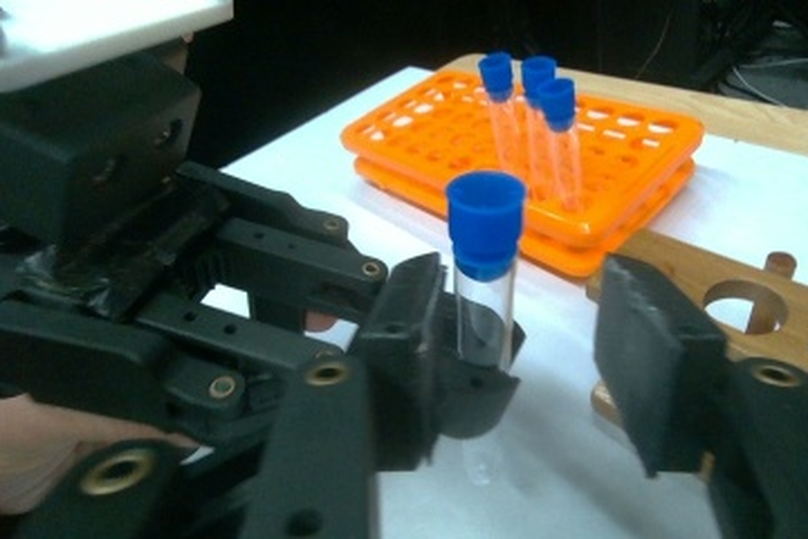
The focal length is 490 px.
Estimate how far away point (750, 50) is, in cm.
177.4
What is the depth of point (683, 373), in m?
0.070
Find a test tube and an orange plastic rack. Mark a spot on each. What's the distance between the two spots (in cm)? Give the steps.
Test tube: at (485, 194), depth ~ 10.0 cm
Orange plastic rack: at (418, 140), depth ~ 35.2 cm
Offset in the image plane ~ 8.8 cm
Depth offset = 35.2 - 10.0 = 25.2 cm
Total distance = sqrt(offset in the image plane**2 + depth offset**2) = sqrt(8.8**2 + 25.2**2) = 26.7 cm
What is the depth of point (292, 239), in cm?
15.0
